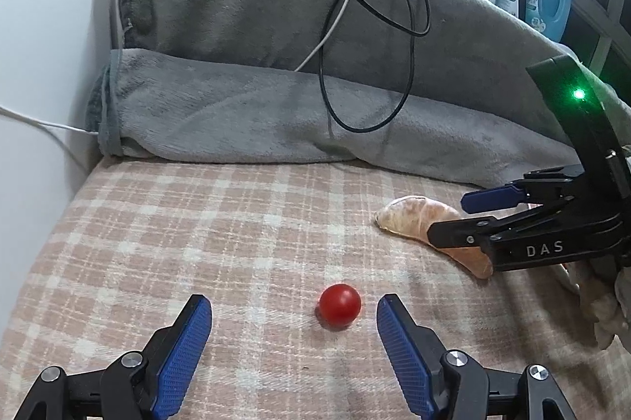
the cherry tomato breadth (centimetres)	2.6
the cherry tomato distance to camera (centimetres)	16.7
